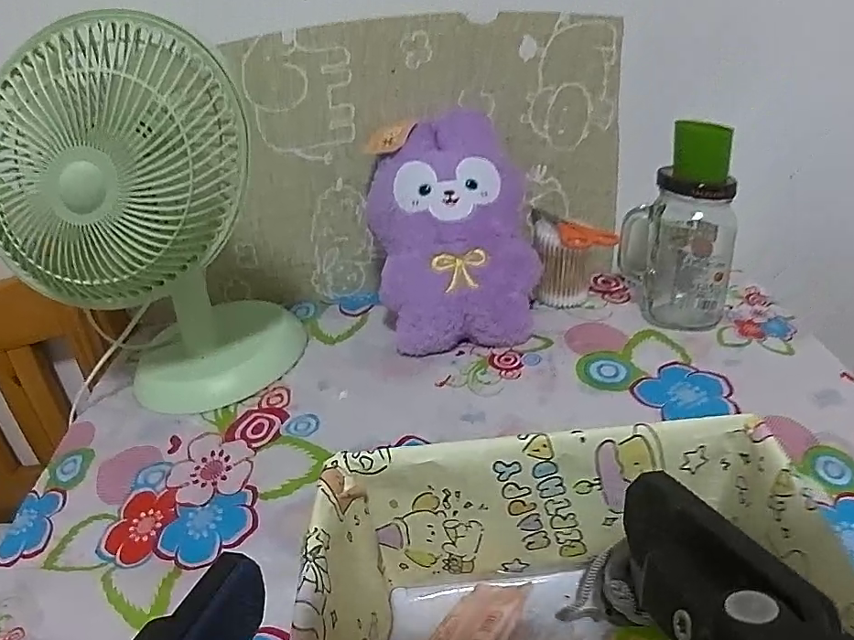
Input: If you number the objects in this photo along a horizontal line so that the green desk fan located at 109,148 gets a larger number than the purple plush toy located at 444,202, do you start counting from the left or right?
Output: right
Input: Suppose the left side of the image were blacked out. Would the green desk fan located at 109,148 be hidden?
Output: yes
